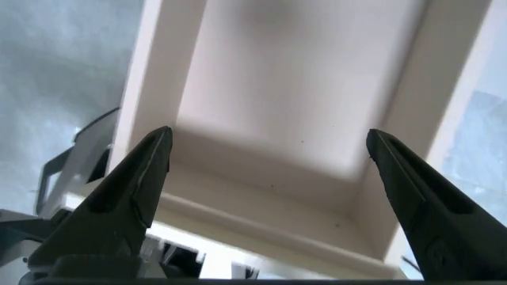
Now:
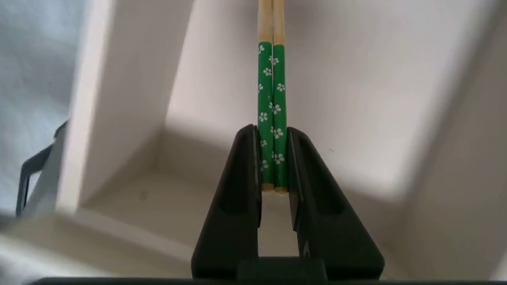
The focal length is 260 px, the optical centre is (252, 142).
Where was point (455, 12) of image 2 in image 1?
[385, 38]
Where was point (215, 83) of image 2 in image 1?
[214, 91]
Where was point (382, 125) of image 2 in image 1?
[339, 120]
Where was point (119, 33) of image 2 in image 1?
[151, 56]
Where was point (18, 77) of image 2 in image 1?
[34, 91]
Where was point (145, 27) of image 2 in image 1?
[166, 51]
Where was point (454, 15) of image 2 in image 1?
[385, 40]
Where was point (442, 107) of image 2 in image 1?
[382, 105]
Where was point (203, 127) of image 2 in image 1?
[205, 124]
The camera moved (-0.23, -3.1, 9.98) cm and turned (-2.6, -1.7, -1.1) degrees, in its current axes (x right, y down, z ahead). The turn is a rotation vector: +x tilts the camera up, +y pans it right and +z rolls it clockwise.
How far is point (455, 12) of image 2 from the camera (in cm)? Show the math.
In image 1: (385, 38)
Lens distortion: small
Without the rotation = (385, 38) rotated by (2.6, 1.7, 1.1) degrees = (400, 25)
Disparity in x = 400 − 455 = -55 px
Pixels from centre = 400 − 252 = 148 px
Depth = (focal length × move right − pixels from centre × move ahead) / disparity = (260 × (-0.23) − 148 × 9.98) / (-55) = (-59.8 − 1477.04) / (-55) = -1536.84 / (-55) = 27.9 cm
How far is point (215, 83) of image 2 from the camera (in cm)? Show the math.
In image 1: (214, 91)
Lens distortion: small
Without the rotation = (214, 91) rotated by (2.6, 1.7, 1.1) degrees = (223, 78)
Disparity in x = 223 − 215 = 8 px, too small to triangulate
Estimated depth ≈ 32.0 cm
